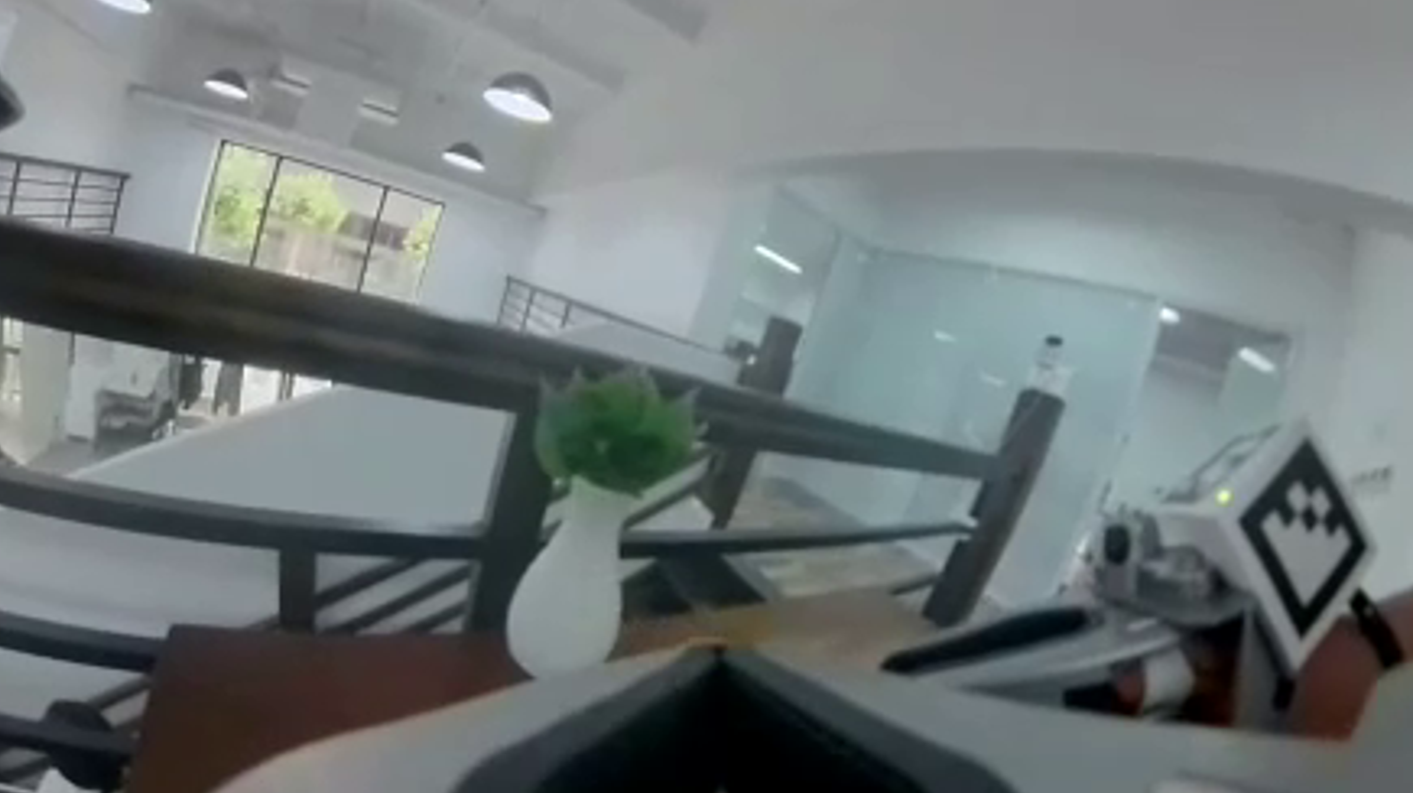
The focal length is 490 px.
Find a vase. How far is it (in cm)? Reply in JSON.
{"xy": [563, 609], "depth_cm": 38.9}
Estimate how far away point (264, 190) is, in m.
4.723
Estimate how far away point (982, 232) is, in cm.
358.5
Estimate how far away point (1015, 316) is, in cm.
337.6
